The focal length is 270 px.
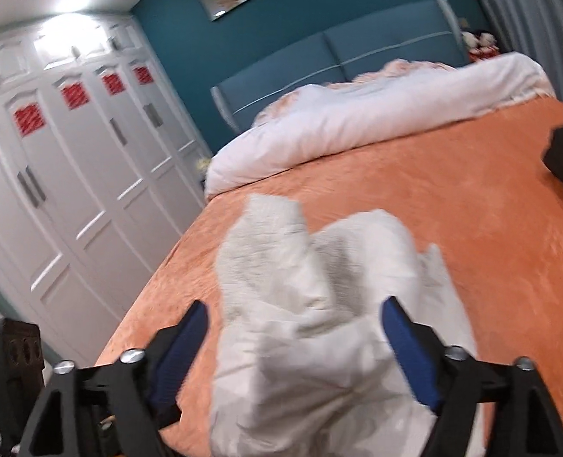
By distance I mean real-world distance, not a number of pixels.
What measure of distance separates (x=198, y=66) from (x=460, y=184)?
2.287 m

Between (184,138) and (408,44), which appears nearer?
(408,44)

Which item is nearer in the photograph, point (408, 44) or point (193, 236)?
point (193, 236)

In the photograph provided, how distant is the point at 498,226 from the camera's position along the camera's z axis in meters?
0.371

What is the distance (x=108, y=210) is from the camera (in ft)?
4.655

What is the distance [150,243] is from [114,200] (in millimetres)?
385

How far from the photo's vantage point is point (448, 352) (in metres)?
0.068

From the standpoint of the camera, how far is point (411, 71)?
1.247 meters

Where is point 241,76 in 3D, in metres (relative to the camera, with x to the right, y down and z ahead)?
(-0.325, -1.195, 1.847)

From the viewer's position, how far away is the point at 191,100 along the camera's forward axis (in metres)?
2.191

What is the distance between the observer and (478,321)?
0.898ft

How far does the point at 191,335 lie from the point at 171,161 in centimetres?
220.3

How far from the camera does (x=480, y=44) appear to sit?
1.211 metres

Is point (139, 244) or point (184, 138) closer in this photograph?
point (139, 244)

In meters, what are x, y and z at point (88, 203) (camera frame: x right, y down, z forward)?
(-1.158, -0.150, 1.289)

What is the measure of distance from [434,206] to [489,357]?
36.8 centimetres

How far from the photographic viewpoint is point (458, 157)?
0.615m
